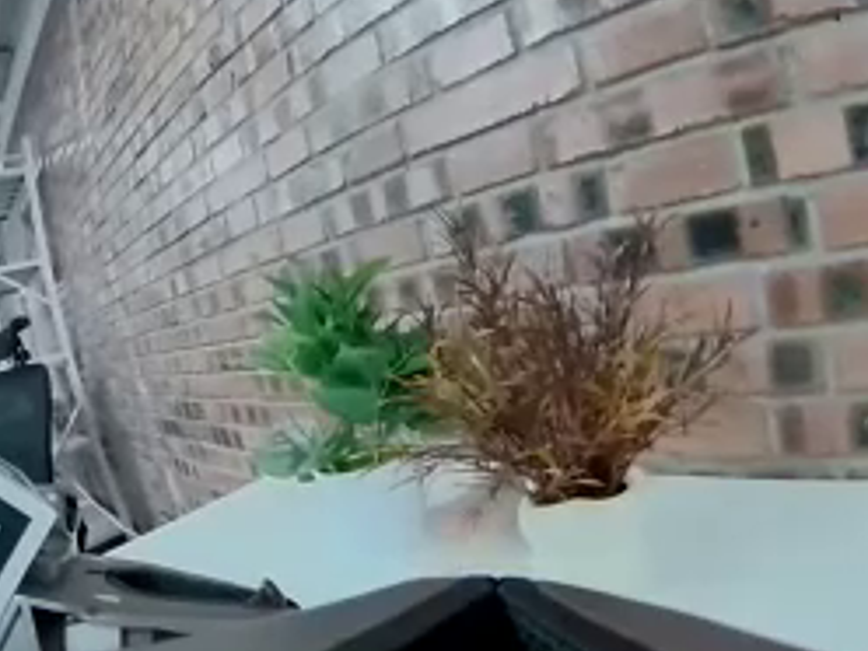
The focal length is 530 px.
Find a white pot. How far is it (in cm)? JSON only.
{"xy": [579, 540], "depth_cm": 34.6}
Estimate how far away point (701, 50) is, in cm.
40.2
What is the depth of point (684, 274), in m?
0.460
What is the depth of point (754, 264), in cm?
42.3
